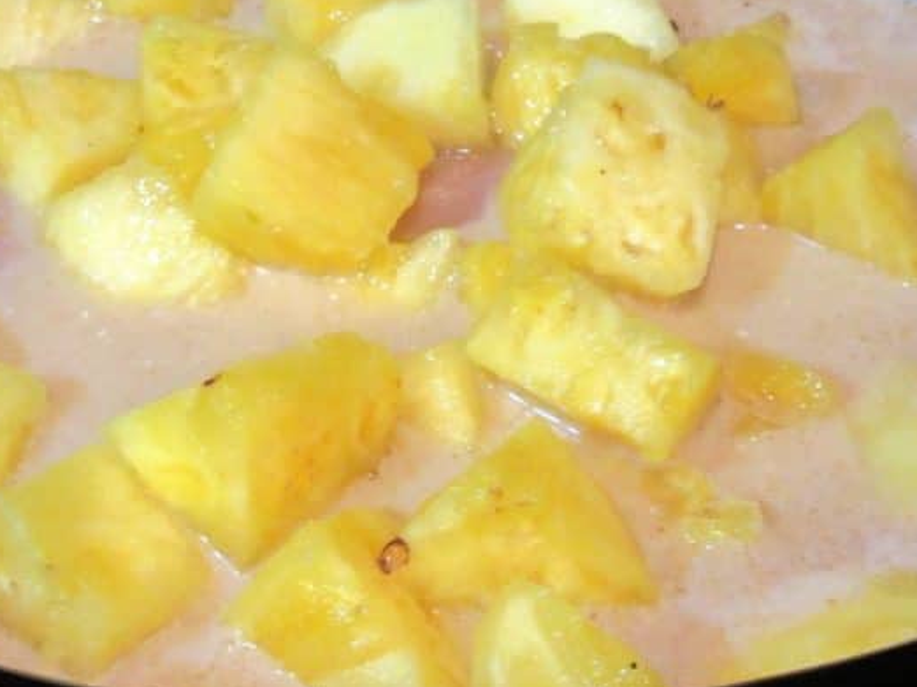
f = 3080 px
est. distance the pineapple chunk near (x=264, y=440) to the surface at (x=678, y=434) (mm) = 74
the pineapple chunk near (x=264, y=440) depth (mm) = 474
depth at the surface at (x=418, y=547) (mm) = 472
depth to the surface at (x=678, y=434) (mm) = 506
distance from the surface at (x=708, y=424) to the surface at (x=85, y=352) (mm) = 107
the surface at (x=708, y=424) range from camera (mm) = 515
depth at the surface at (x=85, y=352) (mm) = 530
